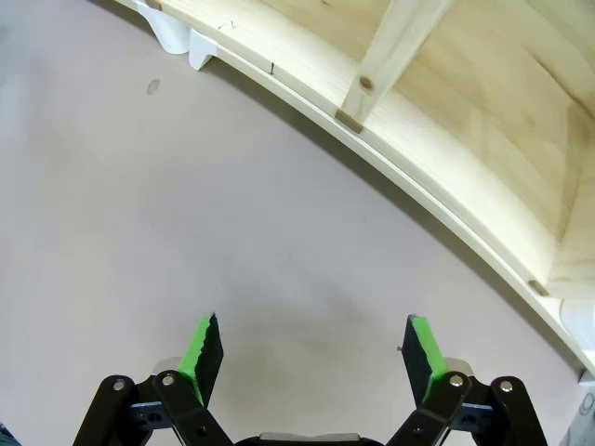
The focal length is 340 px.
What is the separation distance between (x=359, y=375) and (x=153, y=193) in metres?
0.217

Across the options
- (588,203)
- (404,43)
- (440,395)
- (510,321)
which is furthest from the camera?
(510,321)

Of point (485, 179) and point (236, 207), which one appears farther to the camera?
point (236, 207)

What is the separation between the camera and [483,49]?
23.0cm

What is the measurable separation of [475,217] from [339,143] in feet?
0.415

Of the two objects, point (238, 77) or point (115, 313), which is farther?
point (238, 77)

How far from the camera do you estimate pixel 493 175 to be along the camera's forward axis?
21.0cm

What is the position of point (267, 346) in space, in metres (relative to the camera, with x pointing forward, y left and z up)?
(0.242, 0.023, -0.086)

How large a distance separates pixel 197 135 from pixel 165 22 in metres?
0.107

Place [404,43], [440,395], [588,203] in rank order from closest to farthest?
[440,395] → [404,43] → [588,203]

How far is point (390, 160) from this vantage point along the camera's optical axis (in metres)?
0.217

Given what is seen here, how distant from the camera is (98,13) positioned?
270mm

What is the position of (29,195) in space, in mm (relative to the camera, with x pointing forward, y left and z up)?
(234, 244, 32)

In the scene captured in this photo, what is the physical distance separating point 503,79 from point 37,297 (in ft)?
1.436

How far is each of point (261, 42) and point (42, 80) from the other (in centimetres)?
24.8

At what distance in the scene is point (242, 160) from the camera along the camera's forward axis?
0.262 metres

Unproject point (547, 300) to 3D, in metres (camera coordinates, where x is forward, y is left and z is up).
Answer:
(0.218, -0.204, -0.057)

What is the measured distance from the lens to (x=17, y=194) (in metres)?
0.233

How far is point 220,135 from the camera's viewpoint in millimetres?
263

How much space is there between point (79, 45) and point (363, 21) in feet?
0.940

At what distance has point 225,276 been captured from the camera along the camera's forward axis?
0.809 ft

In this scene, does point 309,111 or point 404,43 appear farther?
point 309,111

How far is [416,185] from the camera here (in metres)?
0.220
